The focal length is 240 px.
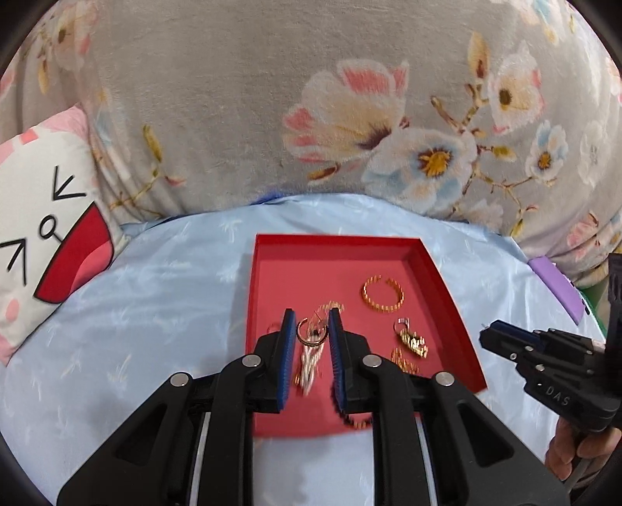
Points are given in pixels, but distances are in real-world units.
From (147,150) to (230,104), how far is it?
168mm

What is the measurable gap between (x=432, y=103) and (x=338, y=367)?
377 mm

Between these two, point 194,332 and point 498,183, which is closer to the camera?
point 194,332

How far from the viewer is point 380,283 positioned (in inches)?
13.04

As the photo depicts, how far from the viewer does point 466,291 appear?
342mm

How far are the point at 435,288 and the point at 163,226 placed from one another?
45.2 cm

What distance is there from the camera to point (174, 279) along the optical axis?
297mm

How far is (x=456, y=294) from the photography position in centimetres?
33.9

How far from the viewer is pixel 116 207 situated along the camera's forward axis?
376 mm

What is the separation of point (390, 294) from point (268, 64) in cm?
35.7

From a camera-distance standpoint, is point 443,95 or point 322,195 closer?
point 443,95

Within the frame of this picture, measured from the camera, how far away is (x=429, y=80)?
24.8cm

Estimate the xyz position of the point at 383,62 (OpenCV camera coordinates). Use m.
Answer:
(0.098, -0.256, 0.235)

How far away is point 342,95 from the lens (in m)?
0.279

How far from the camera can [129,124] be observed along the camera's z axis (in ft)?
0.875

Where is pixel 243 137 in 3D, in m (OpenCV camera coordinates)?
(-0.102, -0.174, 0.323)

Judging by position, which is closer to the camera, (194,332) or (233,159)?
(194,332)

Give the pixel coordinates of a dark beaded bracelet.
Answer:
[355,423]
